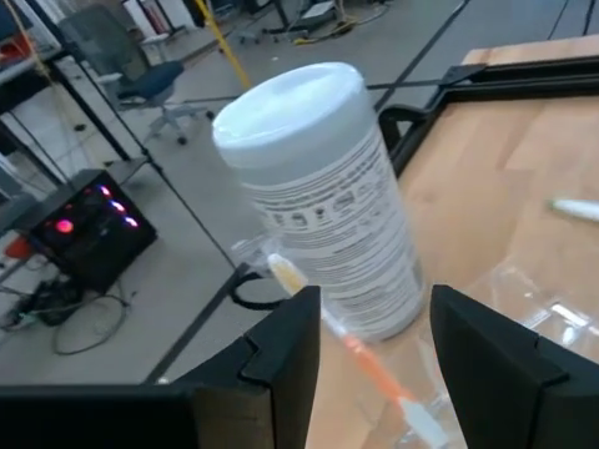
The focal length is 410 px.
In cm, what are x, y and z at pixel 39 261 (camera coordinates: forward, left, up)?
(231.4, 140.4, -20.1)

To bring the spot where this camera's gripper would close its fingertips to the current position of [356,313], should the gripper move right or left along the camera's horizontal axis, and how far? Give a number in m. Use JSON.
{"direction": "right", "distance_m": 0.026}

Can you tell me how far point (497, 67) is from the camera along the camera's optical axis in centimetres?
57.3

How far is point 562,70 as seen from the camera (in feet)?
1.680

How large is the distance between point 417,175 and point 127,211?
6.851ft

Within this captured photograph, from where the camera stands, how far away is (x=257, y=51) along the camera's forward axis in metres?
4.461

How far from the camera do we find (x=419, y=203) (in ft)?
1.495

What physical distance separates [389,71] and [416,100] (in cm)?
55.8

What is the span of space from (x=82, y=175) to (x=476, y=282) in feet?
7.494

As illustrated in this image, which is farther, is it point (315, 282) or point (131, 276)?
point (131, 276)

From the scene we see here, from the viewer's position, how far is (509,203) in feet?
1.308

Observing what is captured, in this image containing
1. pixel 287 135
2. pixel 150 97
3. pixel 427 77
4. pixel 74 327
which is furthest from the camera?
pixel 150 97

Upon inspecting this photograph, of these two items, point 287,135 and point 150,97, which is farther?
point 150,97

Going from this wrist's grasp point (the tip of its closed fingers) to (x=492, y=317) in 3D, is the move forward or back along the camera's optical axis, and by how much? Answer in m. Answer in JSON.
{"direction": "back", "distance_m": 0.028}

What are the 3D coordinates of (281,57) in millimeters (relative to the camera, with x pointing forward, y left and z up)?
(3963, 165, 1617)

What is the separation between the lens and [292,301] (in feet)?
0.309

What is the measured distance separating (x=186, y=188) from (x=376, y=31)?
2196 mm

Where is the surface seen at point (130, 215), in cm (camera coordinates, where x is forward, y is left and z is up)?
(230.1, 91.7, 5.0)

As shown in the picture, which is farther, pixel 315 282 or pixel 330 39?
pixel 330 39

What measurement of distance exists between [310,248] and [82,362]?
1939mm

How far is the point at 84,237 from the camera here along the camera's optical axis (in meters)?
2.140

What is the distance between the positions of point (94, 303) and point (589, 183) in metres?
2.286

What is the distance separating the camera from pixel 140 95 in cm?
316.9

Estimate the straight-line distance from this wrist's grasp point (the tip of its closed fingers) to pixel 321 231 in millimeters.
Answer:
160

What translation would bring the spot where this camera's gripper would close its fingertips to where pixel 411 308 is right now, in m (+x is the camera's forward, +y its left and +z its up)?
(0.231, -0.076, -0.052)

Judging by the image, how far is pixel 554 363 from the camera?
60 mm

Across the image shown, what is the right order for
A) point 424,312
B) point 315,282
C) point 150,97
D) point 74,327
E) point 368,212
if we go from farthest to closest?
point 150,97
point 74,327
point 424,312
point 315,282
point 368,212
